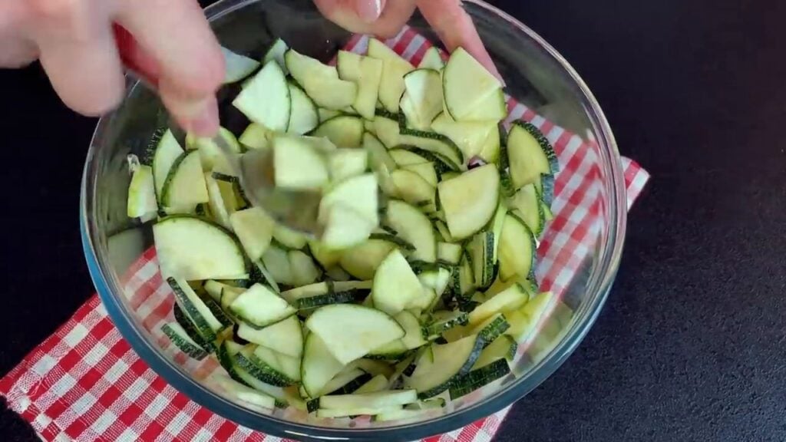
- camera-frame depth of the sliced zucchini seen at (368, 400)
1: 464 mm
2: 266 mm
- 1
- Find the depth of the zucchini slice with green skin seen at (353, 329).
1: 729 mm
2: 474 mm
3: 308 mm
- 2
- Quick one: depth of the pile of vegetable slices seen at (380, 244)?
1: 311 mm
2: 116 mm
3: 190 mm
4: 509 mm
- 4
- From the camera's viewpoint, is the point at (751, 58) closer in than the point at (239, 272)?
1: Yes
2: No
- 2
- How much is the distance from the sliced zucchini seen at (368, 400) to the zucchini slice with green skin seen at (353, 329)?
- 30 mm
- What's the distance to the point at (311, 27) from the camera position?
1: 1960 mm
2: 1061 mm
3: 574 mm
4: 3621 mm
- 3
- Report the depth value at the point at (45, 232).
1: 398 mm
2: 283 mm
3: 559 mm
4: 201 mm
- 3
